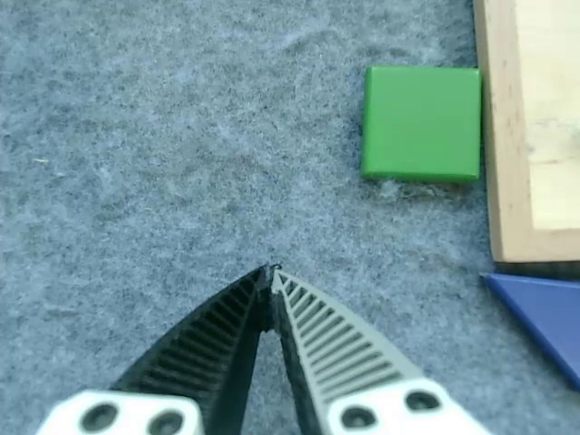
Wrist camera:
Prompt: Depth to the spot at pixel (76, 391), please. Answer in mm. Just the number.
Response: 132

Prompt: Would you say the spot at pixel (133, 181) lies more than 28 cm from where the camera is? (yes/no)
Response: No.

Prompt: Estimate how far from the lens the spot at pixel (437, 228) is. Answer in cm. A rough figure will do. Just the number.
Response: 13

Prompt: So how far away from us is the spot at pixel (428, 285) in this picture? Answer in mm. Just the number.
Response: 128

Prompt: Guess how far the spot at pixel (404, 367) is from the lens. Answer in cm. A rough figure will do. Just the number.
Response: 8

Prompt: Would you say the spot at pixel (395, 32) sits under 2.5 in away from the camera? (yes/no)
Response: No.

